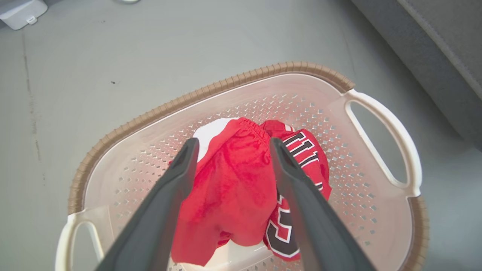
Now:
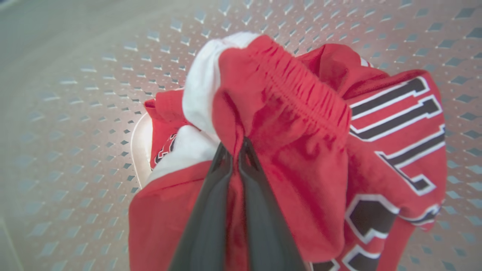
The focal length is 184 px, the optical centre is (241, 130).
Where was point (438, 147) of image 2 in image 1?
[313, 160]
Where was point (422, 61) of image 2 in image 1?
[311, 124]
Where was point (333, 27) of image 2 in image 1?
[266, 113]
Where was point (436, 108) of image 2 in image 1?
[311, 145]
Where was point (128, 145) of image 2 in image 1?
hidden
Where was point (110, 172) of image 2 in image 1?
hidden
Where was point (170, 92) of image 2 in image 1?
hidden
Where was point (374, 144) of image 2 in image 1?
hidden
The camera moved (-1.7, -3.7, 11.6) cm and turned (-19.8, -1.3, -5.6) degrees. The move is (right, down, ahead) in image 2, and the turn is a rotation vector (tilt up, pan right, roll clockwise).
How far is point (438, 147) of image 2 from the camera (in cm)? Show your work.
In image 1: (313, 160)
Lens distortion: too large to triangulate
Estimated depth ≈ 9.3 cm
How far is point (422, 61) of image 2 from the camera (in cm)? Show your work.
In image 1: (311, 124)
Lens distortion: too large to triangulate
Estimated depth ≈ 12.0 cm
